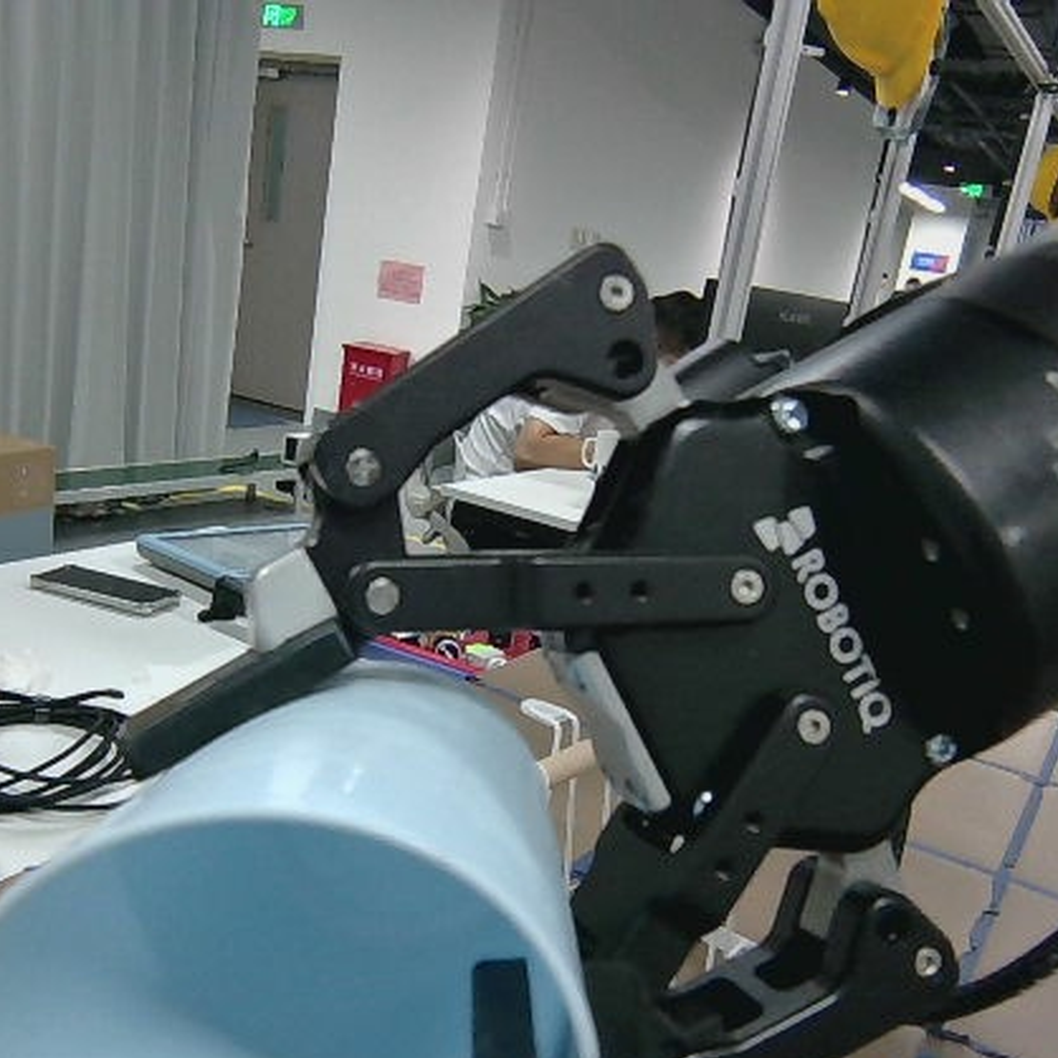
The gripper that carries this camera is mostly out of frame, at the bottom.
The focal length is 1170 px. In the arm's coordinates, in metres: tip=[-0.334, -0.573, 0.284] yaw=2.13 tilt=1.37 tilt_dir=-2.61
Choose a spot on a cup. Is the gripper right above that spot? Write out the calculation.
Cup: at (241, 963)
Going straight down, the gripper lands at: (573, 1032)
Gap right in the picture ≈ -0.050 m
Gap up in the picture ≈ 0.025 m
Picture right, in the arm's axes = (cos(yaw), sin(yaw)) = (cos(2.13), sin(2.13)) = (-0.531, 0.848)
Picture up, in the arm's axes = (-sin(yaw), cos(yaw)) = (-0.848, -0.531)
Move = gap right * picture right + gap up * picture up = -0.050 * (-0.531, 0.848) + 0.025 * (-0.848, -0.531) = (0.005, -0.056) m
New position = tip + move = (-0.334, -0.573) + (0.005, -0.056) = (-0.329, -0.629) m
Length of the move = sqrt(0.005^2 + (-0.056)^2) = 0.056 m
Lined up (within 0.02 m)? 0.056 >= 0.02, so no
